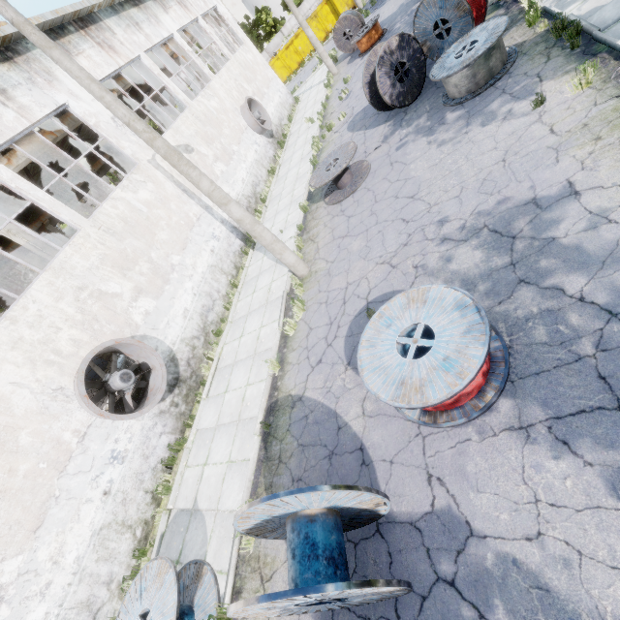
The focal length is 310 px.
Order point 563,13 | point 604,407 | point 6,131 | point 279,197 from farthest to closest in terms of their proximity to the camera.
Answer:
point 279,197 → point 6,131 → point 563,13 → point 604,407

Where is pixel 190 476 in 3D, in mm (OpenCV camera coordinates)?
(-3190, 4430, 8266)

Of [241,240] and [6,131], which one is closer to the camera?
[6,131]

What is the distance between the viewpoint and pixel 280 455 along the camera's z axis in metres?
6.55

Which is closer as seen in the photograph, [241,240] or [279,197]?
[241,240]

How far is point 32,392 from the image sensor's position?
7340mm

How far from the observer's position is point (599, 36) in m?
6.58

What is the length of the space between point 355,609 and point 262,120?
2311cm

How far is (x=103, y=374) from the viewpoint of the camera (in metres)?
8.84

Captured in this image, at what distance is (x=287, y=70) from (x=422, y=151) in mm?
36516

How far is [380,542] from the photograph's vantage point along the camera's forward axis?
4418mm

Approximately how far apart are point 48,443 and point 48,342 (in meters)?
2.44

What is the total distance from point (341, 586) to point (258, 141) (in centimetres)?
2128

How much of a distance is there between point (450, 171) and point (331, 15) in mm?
36737

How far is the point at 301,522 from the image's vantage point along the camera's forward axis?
3.83 m

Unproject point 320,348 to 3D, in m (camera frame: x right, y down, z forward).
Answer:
(0.25, 0.93, 7.52)

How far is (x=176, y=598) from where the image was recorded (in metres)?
5.20

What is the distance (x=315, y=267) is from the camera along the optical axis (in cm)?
969

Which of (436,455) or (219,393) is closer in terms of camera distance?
(436,455)

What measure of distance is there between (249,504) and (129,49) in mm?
18474

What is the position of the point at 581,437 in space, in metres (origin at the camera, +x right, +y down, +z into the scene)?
(3.15, 1.48, 3.59)

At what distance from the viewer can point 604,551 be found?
3.05 meters

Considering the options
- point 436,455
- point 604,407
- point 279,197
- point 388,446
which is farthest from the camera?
point 279,197
